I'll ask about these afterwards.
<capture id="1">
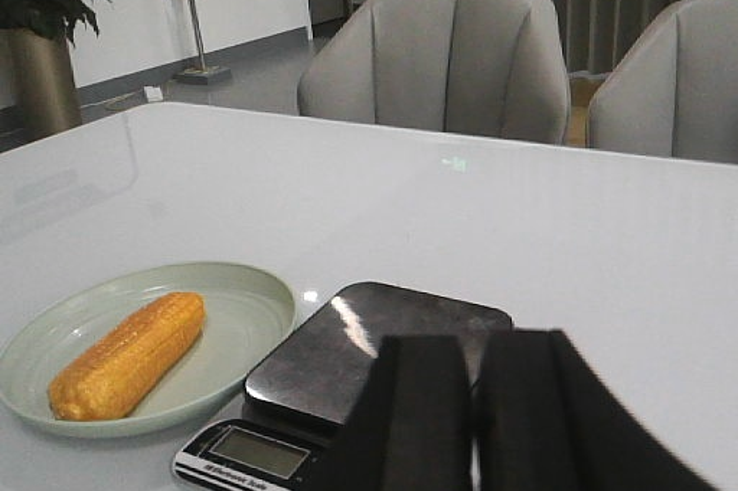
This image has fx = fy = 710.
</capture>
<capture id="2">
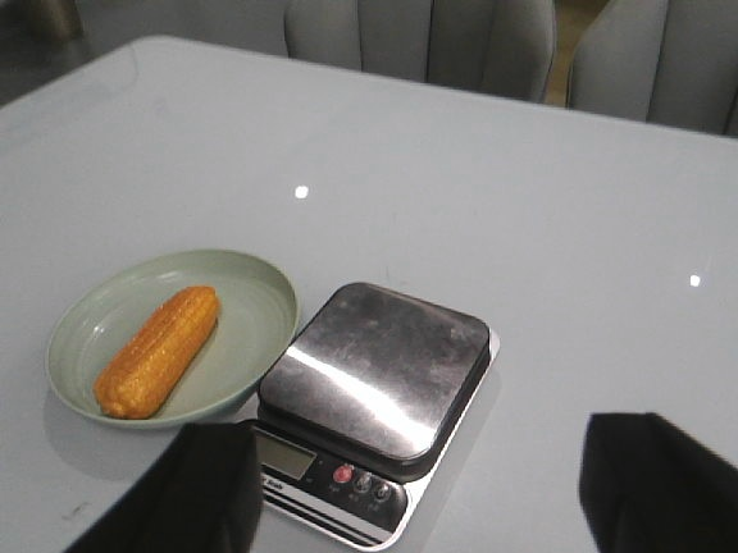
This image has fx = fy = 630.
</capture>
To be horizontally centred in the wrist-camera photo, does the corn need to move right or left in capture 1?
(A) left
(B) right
B
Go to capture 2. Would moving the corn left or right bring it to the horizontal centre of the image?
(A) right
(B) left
A
